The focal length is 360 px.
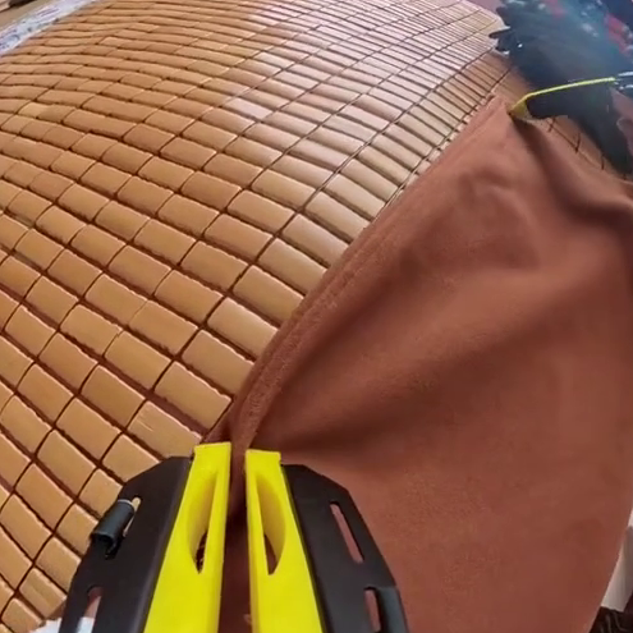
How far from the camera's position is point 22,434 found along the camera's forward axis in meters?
0.164

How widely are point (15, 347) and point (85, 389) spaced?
0.067m

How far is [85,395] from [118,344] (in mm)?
37

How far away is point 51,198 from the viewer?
0.787ft

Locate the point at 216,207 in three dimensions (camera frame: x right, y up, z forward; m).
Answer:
(-0.065, 0.078, 0.247)

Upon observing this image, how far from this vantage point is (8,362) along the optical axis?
0.182 m

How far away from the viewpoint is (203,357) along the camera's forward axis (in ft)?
0.649

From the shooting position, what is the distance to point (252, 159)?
0.273 metres

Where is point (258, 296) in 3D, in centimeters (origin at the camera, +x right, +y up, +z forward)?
(-3.4, 1.3, 21.9)

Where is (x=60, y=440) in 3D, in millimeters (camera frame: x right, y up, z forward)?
(-149, -63, 167)

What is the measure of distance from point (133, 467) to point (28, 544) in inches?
3.39

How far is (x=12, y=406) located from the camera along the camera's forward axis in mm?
171

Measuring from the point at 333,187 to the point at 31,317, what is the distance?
0.228 meters

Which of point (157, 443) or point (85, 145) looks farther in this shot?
point (85, 145)

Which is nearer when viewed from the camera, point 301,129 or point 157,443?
point 157,443

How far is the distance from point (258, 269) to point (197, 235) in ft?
0.162

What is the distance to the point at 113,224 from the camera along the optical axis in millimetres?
235

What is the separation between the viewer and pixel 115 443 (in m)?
0.170

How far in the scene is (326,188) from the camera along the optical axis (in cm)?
26.6

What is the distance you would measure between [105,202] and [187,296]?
0.111m
